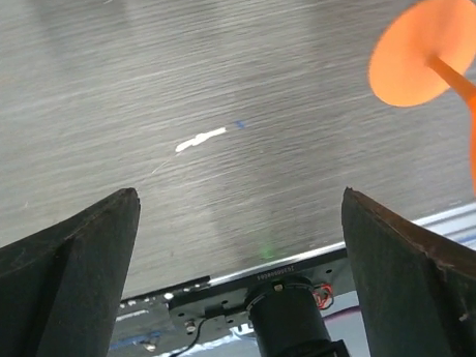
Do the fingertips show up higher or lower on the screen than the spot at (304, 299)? higher
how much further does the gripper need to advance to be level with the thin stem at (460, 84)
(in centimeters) 8.5 cm
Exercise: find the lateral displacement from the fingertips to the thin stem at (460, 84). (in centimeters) 11.9 cm to the right
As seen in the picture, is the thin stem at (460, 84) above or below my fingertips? above
